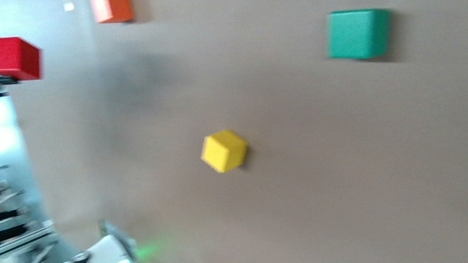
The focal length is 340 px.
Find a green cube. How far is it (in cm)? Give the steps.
Position in the image: (359, 33)
Edges: (328, 33), (388, 33)
Size in the image = 388 − 328 = 60 px
Physical size ≈ 7.0 cm
Distance = focal length × physical size ÷ size in the image = 340 × 7.0 ÷ 60 = 39.7 cm
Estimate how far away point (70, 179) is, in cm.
119.8
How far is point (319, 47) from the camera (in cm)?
45.2
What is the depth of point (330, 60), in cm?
44.9
